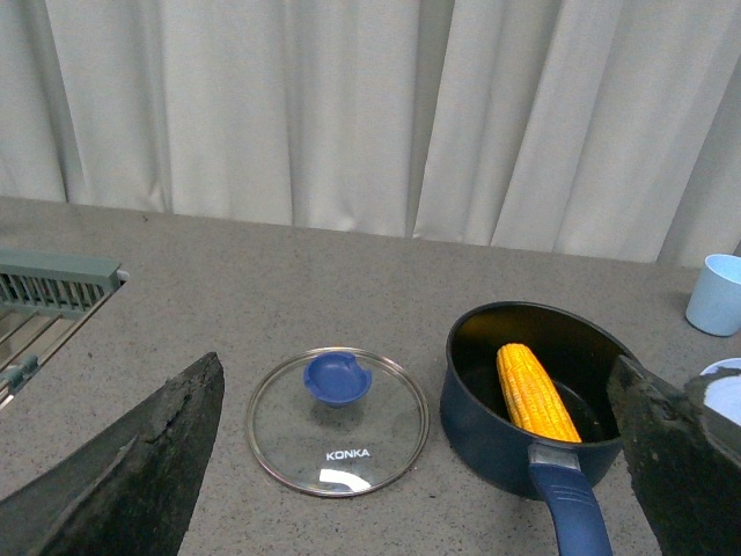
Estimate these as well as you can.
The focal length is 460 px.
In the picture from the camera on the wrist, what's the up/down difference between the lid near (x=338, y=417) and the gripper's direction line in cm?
25.3 cm down.
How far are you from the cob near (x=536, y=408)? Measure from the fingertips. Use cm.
31.5 cm.
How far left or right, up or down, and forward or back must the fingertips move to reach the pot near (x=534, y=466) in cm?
10.3 cm right / 19.8 cm down / 13.1 cm forward.
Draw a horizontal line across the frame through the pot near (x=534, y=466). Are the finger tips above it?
Yes.
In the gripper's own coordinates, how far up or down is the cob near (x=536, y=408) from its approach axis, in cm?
20.9 cm down.
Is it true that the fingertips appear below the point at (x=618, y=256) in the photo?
Yes.
